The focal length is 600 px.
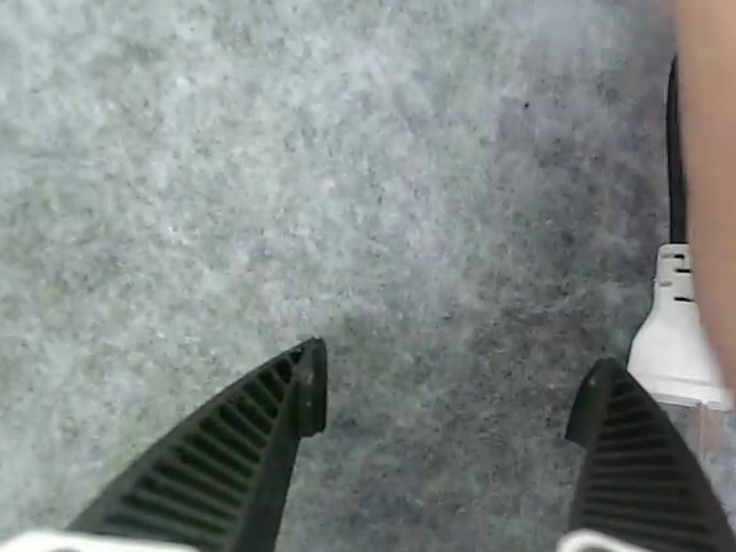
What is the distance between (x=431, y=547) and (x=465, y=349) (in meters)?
0.05

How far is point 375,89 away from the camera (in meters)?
0.14

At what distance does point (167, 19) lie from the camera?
131 mm

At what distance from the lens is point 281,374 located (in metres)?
0.11

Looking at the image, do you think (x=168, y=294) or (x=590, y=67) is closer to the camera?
(x=168, y=294)

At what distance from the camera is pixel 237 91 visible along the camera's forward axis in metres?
0.13

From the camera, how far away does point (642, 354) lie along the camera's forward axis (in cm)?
14.3

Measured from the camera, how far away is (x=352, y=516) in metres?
0.14

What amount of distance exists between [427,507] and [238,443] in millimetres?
63

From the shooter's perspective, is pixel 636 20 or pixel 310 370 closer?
pixel 310 370

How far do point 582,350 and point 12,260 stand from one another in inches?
5.09

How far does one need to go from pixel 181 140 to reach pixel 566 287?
0.10m

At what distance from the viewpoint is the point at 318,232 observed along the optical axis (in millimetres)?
136

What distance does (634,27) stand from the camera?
0.15 m

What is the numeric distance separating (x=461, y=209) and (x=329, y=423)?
0.06 m

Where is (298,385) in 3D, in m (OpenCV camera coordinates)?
(-0.013, 0.020, 0.112)

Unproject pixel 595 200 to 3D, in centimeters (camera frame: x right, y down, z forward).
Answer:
(5.7, -1.9, 15.0)

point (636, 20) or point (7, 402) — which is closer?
point (7, 402)

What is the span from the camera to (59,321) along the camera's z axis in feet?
0.41

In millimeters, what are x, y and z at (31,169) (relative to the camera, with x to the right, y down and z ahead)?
(-70, -22, 125)

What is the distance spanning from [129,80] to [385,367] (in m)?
0.08
